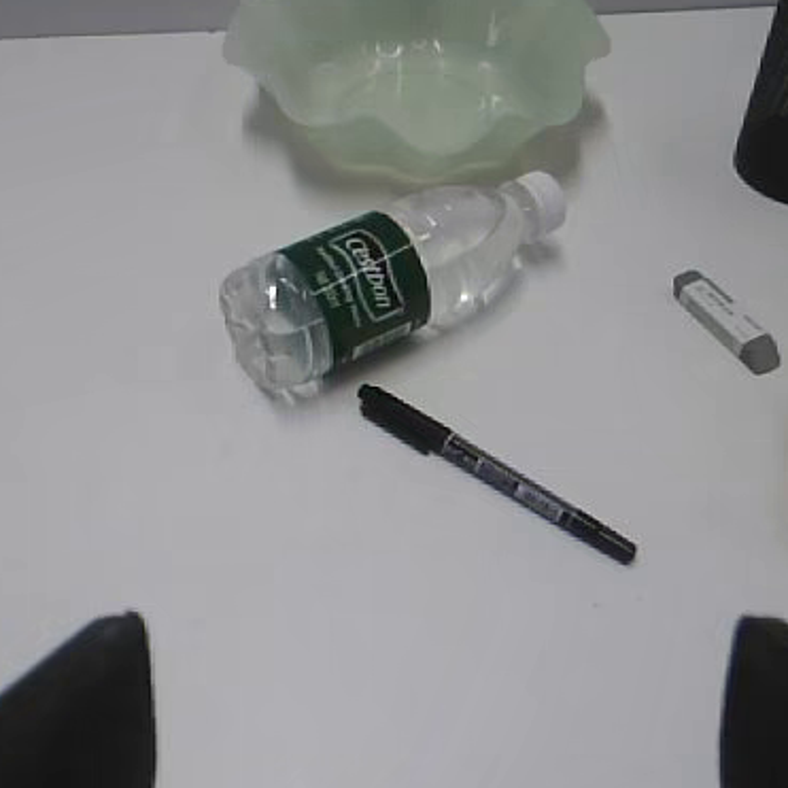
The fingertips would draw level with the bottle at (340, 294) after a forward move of 33.3 centimetres.
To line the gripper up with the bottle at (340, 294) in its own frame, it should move 3.4 centimetres left and 4.1 centimetres down.
